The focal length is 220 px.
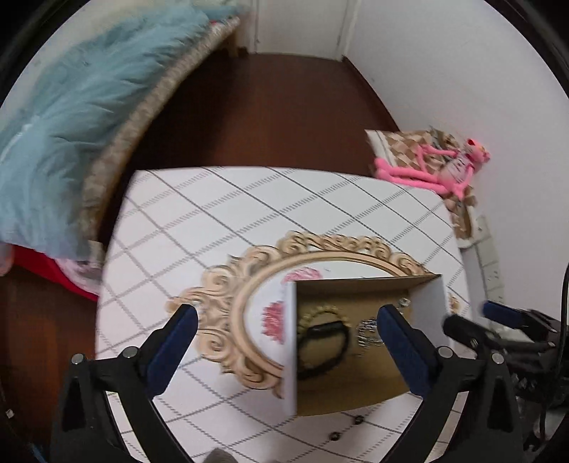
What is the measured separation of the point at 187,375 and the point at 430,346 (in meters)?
0.240

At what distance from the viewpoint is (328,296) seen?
0.241m

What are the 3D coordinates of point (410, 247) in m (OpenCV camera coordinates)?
(0.187, 0.008, 0.289)

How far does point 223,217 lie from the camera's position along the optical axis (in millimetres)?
279

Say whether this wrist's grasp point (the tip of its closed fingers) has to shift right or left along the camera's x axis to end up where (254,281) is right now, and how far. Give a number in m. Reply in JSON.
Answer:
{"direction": "left", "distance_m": 0.036}

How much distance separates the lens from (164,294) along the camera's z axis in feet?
0.756

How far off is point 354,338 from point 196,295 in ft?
0.633

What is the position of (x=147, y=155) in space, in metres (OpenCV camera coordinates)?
(-0.696, -0.432, 0.870)

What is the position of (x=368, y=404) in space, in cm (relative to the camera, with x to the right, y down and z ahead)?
(7.2, 14.1, 14.0)

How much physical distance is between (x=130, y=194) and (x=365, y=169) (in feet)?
3.196

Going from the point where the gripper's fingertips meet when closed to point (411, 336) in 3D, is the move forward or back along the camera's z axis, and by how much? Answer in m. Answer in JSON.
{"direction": "back", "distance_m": 0.053}

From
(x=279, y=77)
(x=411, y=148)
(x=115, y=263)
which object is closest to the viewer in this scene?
(x=115, y=263)

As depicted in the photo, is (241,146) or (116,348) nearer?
(116,348)

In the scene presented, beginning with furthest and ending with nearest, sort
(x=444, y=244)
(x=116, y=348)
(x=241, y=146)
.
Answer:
1. (x=241, y=146)
2. (x=444, y=244)
3. (x=116, y=348)

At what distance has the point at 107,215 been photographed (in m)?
0.413

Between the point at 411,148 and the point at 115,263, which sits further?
the point at 411,148

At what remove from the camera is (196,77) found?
1239mm

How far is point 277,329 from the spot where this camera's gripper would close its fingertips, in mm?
119

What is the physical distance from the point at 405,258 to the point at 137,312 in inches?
14.53

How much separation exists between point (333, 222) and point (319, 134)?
3.010 feet

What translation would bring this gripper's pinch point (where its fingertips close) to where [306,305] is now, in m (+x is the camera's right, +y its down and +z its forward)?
(0.023, 0.037, 0.109)

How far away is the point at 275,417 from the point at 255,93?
1.505 meters

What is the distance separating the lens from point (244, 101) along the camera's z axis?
1104 millimetres

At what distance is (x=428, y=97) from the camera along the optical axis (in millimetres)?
711

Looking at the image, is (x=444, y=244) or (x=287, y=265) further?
(x=444, y=244)

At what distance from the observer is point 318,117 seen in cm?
109.5

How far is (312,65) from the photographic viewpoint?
147.1cm
